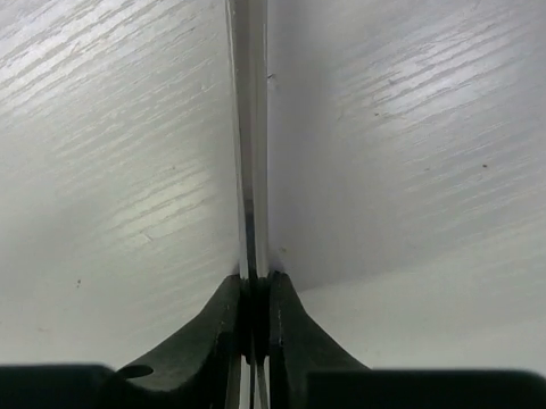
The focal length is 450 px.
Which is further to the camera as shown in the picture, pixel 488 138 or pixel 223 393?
pixel 488 138

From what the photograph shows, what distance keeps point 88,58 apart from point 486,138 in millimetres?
104

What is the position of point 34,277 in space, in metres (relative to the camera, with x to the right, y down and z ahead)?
(-0.081, 0.025, 0.151)

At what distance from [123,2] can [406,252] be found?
10.2 cm

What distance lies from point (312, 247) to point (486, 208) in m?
0.05

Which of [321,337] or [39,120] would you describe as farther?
[39,120]

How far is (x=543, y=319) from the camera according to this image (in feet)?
0.48

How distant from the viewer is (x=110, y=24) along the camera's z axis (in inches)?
4.33

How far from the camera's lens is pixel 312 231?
0.14 metres

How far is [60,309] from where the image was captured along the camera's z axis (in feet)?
0.52

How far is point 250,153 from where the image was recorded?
12.3cm

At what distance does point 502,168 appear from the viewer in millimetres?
121

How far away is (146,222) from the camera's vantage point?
137 mm

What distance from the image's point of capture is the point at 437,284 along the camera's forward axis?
5.57 inches

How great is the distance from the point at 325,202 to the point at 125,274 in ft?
0.23

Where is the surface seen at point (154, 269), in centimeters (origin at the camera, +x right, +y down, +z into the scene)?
(-3.9, 2.1, 14.6)

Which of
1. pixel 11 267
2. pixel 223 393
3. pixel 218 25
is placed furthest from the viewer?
pixel 11 267

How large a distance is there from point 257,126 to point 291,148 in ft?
0.04

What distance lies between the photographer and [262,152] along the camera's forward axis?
123 mm

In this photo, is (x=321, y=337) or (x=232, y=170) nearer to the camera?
(x=321, y=337)

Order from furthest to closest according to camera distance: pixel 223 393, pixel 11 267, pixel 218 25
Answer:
pixel 11 267 → pixel 218 25 → pixel 223 393

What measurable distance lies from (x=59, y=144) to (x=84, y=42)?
1.19 inches

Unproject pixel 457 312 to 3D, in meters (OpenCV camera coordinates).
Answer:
(0.061, 0.036, 0.147)
